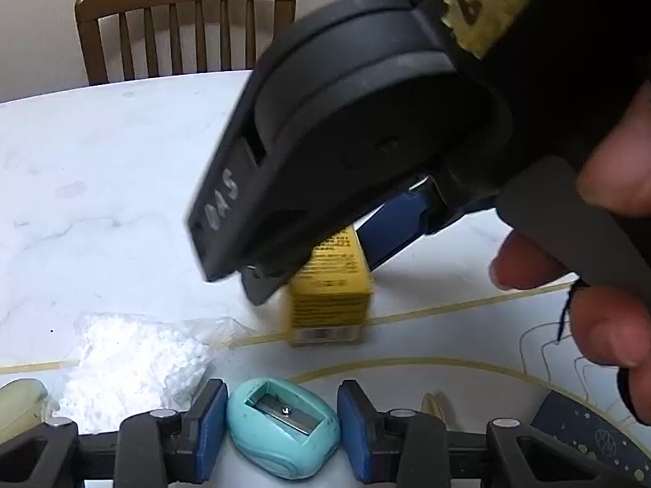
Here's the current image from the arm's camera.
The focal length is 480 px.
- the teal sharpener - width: 37 mm
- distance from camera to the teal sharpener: 140 mm
